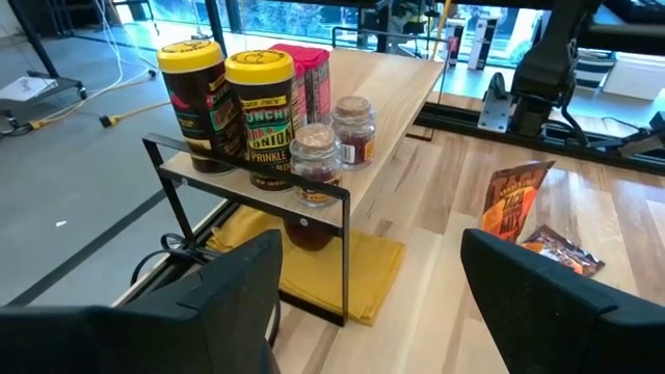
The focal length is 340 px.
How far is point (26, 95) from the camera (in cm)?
229.1
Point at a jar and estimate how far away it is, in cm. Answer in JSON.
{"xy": [354, 110], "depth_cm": 30.1}
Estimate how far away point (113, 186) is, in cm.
175.5
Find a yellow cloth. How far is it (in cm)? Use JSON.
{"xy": [310, 281], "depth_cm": 38.9}
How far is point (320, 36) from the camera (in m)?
3.265
